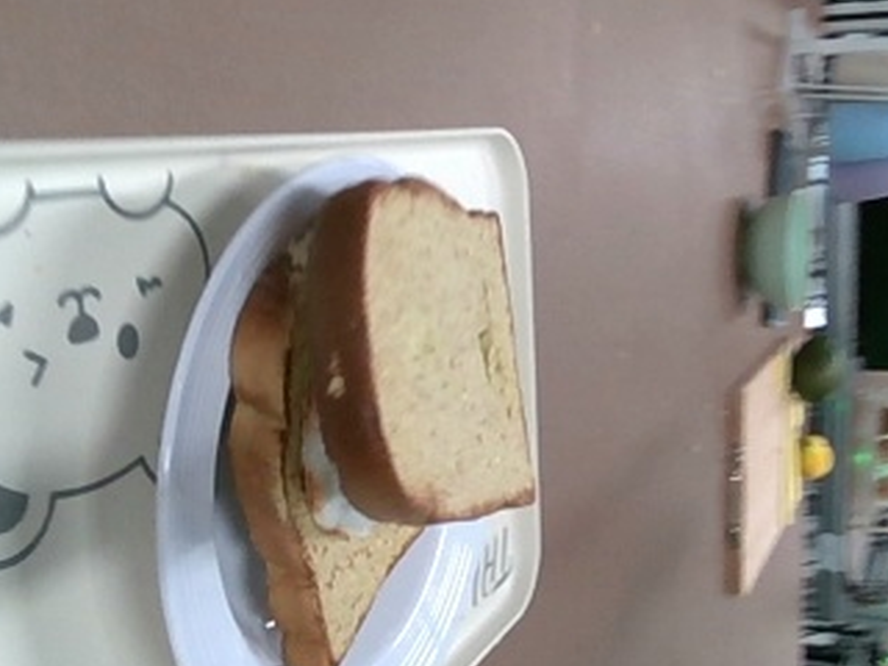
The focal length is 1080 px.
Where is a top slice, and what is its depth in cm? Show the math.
Location: (409, 301)
Edge pixels: (391, 185), (435, 520)
Size in pixels = √((435 − 391)² + (520 − 185)²) = 338 px
Physical size ≈ 10.1 cm
Depth = focal length × physical size ÷ size in pixels = 1080 × 10.1 ÷ 338 = 32.3 cm
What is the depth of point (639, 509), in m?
0.841
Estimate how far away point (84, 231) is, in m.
0.308
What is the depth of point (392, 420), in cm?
30.0
